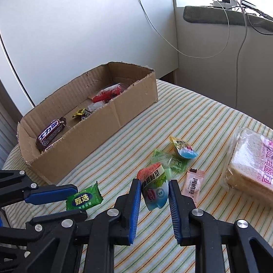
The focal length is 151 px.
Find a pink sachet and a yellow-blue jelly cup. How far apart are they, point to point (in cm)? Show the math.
Pink sachet: pixel (193, 184), depth ≈ 16.7 cm
Yellow-blue jelly cup: pixel (182, 147), depth ≈ 18.0 cm
Gap across the image ≈ 4.4 cm
Depth gap = 18.0 − 16.7 = 1.3 cm
Distance = √(gap across the image² + depth gap²) = √(4.4² + 1.3²) = 4.6 cm
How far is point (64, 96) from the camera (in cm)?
28.1
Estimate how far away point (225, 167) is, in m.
0.151
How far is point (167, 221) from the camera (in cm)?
14.9
